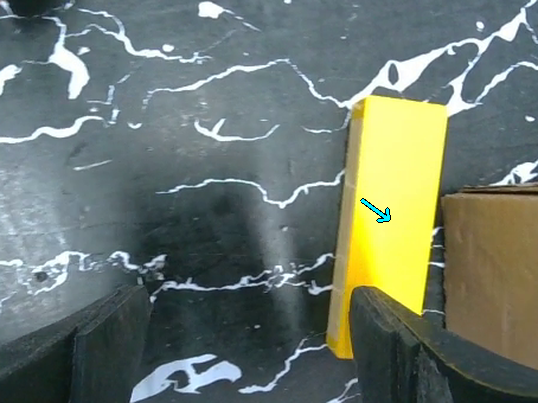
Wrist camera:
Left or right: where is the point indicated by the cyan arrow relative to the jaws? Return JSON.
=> {"answer": "right"}
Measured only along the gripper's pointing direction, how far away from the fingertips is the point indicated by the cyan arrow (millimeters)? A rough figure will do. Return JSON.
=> {"answer_mm": 20}
